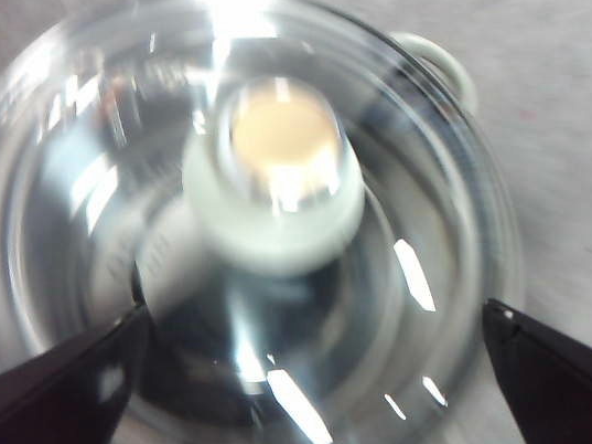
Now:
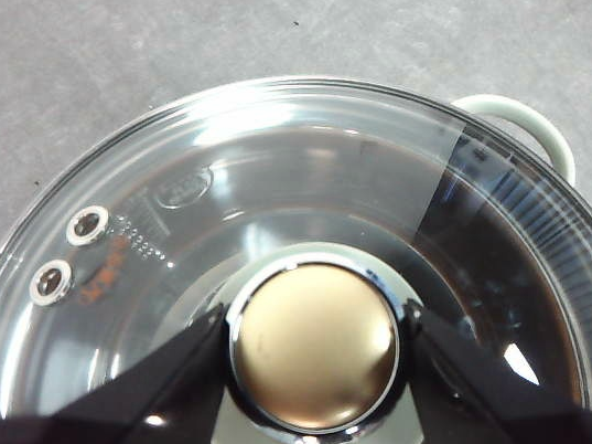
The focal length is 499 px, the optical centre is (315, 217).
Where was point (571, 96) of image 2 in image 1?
[477, 74]
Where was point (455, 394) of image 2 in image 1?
on the gripper
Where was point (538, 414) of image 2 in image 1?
on the gripper
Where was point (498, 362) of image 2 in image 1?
on the gripper
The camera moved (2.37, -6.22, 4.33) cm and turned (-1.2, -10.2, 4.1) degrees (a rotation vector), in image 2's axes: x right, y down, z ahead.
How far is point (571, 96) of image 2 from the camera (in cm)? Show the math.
Same point in image 1: (477, 74)
Lens distortion: small
Corrected for the turn = (477, 74) rotated by (1.2, 10.2, -4.1) degrees = (571, 35)
Shift in y = 35 - 96 = -61 px
Pixels from centre = 35 - 217 = -182 px
Depth = (focal length * move down - pixels from centre * move ahead) / shift = (499 * (-6.22) - (-182) * 4.33) / (-61) = (-3103.78 - (-788.06)) / (-61) = -2315.72 / (-61) = 38.0 cm
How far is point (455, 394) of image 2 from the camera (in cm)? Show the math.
Same point in image 1: it moves with the camera, so can't triangulate
Depth by eye: about 10.0 cm
